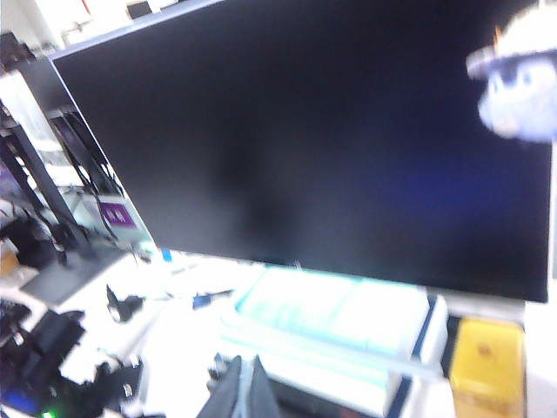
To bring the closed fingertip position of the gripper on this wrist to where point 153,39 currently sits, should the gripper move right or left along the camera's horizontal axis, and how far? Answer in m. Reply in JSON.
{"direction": "left", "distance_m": 0.119}

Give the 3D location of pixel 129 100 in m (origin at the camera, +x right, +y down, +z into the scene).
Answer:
(-0.180, -0.125, 0.464)

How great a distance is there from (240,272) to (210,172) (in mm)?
422

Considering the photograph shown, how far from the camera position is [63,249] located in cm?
113.3

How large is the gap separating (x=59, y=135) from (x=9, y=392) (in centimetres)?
79.8

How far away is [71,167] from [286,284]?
85.1cm

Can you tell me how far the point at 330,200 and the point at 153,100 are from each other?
0.744 feet

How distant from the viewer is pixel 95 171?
1.07 meters

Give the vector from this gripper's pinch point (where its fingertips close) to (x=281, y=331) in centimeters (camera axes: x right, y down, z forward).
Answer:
(0.6, 12.7, 43.2)

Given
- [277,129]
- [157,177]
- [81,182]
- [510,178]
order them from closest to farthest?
[510,178]
[277,129]
[157,177]
[81,182]

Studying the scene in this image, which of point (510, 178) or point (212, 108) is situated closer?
point (510, 178)

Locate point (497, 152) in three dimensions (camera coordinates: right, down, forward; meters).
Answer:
(0.157, -0.040, 0.292)

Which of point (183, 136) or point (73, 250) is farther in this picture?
point (73, 250)

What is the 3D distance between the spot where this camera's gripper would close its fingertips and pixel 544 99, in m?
0.21

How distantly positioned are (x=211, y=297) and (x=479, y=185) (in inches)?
23.38

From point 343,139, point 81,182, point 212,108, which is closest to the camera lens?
point 343,139

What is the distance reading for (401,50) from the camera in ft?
0.93

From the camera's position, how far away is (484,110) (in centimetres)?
24.2

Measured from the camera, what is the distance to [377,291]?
1.790ft

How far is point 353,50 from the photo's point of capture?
30.0 centimetres

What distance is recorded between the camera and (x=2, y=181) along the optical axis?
1098 mm

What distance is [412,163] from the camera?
33.1 cm

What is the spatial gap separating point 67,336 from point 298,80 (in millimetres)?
405

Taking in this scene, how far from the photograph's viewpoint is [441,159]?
1.038 ft

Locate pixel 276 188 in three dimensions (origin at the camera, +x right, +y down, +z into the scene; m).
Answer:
(-0.008, -0.021, 0.428)

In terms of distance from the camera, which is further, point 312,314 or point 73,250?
point 73,250

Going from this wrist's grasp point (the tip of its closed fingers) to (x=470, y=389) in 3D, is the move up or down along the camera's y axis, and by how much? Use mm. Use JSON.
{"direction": "down", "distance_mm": 130}
